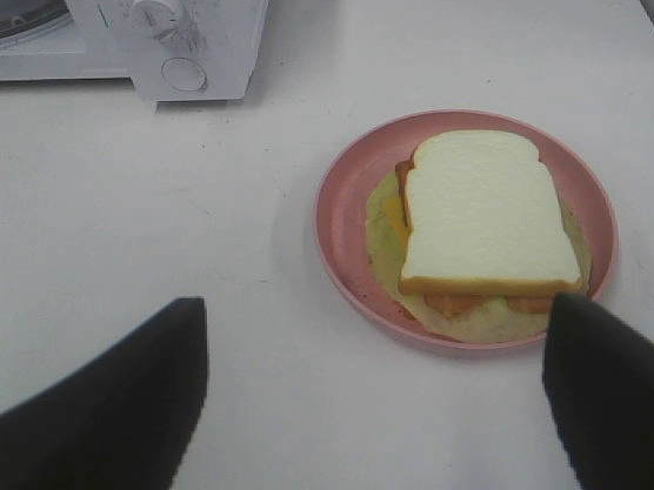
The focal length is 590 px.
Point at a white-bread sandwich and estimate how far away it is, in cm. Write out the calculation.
Position in the image: (487, 236)
Edge pixels: (405, 211), (560, 214)
Size in pixels = sqrt((560 - 405)^2 + (214 - 211)^2) = 155 px
Real size: about 10.2 cm
Distance = focal length * real size / size in pixels = 590 * 10.2 / 155 = 38.8 cm
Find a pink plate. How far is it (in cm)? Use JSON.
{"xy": [354, 175], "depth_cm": 46.5}
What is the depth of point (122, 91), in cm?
56.4
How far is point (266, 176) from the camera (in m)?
0.48
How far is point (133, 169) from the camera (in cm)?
49.6
